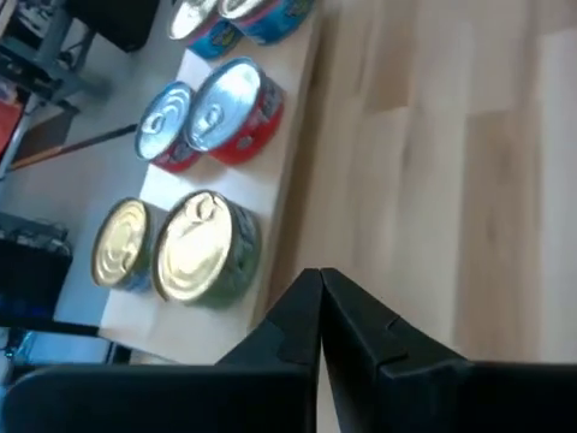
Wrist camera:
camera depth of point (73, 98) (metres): 3.52
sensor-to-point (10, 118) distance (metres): 3.92
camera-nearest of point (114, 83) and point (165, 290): point (165, 290)
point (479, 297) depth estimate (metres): 0.22
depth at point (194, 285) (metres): 0.26
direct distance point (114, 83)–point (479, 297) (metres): 3.39
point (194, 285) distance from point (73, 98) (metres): 3.93
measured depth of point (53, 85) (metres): 3.14
